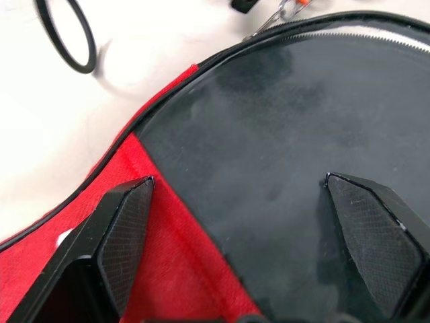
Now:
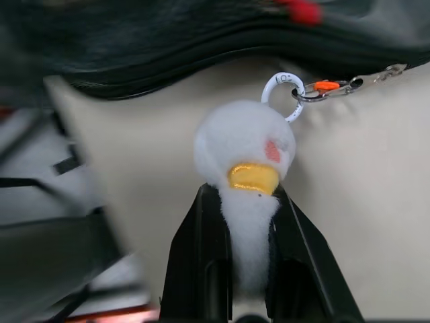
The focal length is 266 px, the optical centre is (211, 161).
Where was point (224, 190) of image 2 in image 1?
moved
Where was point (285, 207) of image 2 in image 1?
on the gripper
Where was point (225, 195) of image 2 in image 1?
moved
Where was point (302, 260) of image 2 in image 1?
on the gripper
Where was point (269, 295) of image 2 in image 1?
on the gripper
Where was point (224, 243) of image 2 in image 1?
on the gripper
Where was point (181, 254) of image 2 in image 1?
on the gripper
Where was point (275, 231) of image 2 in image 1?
on the gripper
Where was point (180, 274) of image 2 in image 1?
on the gripper
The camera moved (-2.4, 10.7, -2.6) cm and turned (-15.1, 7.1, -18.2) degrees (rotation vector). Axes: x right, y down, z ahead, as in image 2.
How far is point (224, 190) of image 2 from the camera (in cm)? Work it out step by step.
Match in image 1: it moved, so can't triangulate
Depth ≈ 7.4 cm
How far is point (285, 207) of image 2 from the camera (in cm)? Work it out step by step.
Match in image 1: it moves with the camera, so can't triangulate
Depth ≈ 7.0 cm
